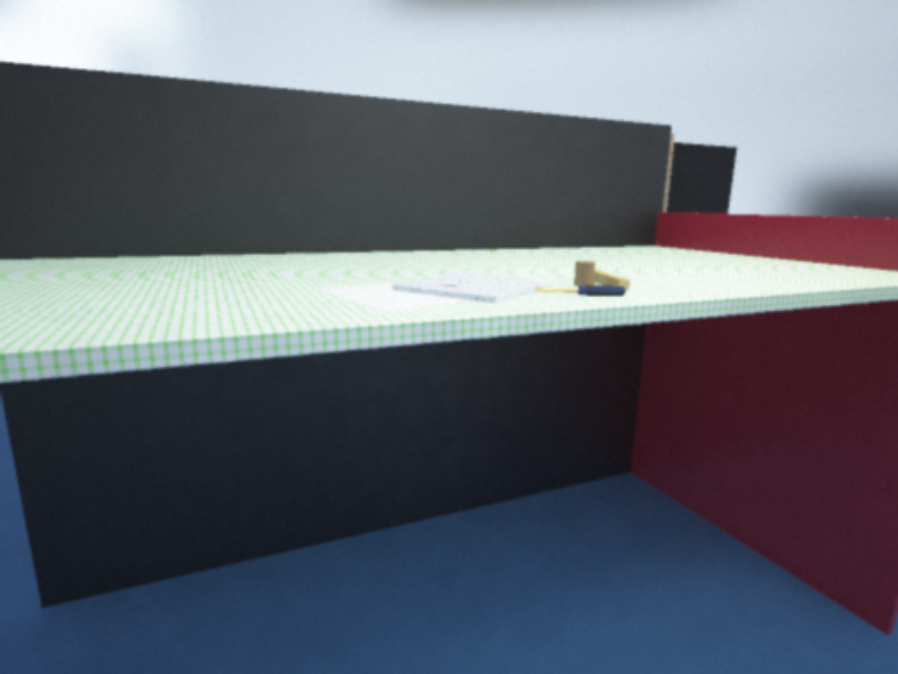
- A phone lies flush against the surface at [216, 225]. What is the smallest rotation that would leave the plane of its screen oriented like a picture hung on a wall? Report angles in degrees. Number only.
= 0
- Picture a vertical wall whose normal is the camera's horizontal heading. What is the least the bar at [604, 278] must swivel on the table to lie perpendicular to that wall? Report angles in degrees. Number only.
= 7
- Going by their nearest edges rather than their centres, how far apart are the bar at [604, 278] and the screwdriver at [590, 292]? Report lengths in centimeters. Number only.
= 5.2
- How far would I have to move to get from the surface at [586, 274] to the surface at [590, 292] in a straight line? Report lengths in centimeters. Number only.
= 10.1
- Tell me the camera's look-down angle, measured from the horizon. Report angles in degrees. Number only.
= 14
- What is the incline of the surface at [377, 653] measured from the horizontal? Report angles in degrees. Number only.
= 0
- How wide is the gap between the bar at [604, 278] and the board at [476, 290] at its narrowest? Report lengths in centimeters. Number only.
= 9.9
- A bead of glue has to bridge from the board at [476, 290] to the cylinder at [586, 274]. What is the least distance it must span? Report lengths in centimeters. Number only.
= 4.6
